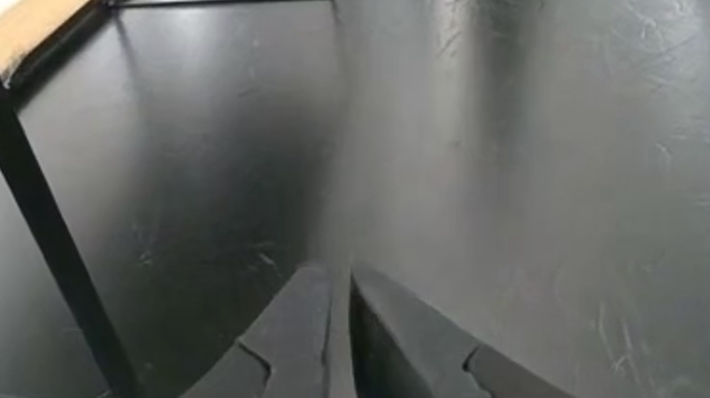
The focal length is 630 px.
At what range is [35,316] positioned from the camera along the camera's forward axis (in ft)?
0.835

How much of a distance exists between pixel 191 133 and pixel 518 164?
182 mm

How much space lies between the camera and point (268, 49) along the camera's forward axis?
0.438 m

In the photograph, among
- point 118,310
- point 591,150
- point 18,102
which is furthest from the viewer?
point 18,102

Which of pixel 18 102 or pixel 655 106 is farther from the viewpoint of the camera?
pixel 18 102

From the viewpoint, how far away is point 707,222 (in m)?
0.276

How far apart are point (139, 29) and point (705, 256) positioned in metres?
0.418

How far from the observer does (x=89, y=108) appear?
0.392 m

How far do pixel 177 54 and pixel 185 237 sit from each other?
207 mm

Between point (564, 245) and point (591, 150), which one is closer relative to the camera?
point (564, 245)

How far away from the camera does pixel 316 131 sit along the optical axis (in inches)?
13.79

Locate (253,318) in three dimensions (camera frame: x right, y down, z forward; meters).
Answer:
(-0.042, 0.048, 0.248)

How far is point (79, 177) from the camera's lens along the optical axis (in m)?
0.332

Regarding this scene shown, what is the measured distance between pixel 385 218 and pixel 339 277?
41 mm

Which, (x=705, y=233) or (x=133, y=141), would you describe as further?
(x=133, y=141)

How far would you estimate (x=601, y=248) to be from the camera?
0.267 meters

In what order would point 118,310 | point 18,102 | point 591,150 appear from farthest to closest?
point 18,102, point 591,150, point 118,310

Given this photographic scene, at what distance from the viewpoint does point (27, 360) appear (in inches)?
9.32

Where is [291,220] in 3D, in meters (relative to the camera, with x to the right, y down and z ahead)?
(-0.031, 0.010, 0.294)

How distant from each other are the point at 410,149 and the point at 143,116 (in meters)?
0.171

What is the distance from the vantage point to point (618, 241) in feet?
0.886

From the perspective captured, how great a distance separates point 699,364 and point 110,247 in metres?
0.242

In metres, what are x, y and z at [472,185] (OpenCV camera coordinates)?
(0.054, -0.006, 0.304)
